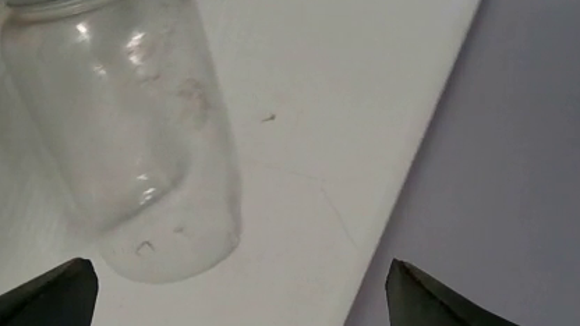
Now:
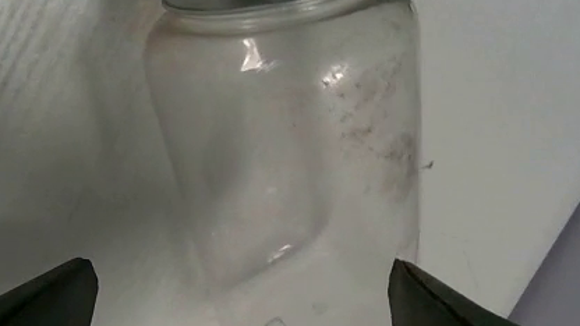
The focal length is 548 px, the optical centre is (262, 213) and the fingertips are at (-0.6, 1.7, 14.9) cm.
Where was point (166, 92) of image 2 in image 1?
[21, 69]
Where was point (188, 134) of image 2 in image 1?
[43, 98]
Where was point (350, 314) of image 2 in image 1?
[204, 226]
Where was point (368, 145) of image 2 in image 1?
[160, 87]
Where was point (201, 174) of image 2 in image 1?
[58, 129]
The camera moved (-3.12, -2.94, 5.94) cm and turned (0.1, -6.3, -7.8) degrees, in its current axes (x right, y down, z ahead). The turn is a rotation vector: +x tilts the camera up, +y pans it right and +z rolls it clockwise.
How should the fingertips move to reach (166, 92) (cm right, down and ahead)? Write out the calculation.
Same point in image 1: (21, 69)
Lens distortion: small
With the camera's turn undone = (21, 69) rotated by (-0.1, 6.3, 7.8) degrees = (110, 49)
Disparity in x = 110 - 166 = -56 px
Pixels from centre = 110 - 262 = -152 px
Depth = (focal length * move right - pixels from centre * move ahead) / disparity = (548 * (-3.12) - (-152) * 5.94) / (-56) = (-1709.76 - (-902.88)) / (-56) = -806.88 / (-56) = 14.4 cm
Right of the camera = (x - centre x) * depth / focal length = (166 - 262) * 14.4 / 548 = -2.5 cm
Down from the camera = (y - centre y) * depth / focal length = (92 - 213) * 14.4 / 548 = -3.2 cm
Offset = (right, down, depth) - fingertips = (-2.5, -3.2, 14.4) - (-0.6, 1.7, 14.9) = (-1.9, -4.9, -0.5) cm
Is that point where the fingertips would close? no
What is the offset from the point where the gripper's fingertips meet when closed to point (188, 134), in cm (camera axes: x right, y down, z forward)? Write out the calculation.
Same point in image 1: (43, 98)
Lens distortion: small
With the camera's turn undone = (43, 98) rotated by (-0.1, 6.3, 7.8) degrees = (127, 79)
Disparity in x = 127 - 188 = -61 px
Pixels from centre = 127 - 262 = -135 px
Depth = (focal length * move right - pixels from centre * move ahead) / disparity = (548 * (-3.12) - (-135) * 5.94) / (-61) = (-1709.76 - (-801.9)) / (-61) = -907.86 / (-61) = 14.9 cm
Right of the camera = (x - centre x) * depth / focal length = (188 - 262) * 14.9 / 548 = -2.0 cm
Down from the camera = (y - centre y) * depth / focal length = (134 - 213) * 14.9 / 548 = -2.1 cm
Offset = (right, down, depth) - fingertips = (-2.0, -2.1, 14.9) - (-0.6, 1.7, 14.9) = (-1.4, -3.8, 0.0) cm
Is that point where the fingertips would close? no
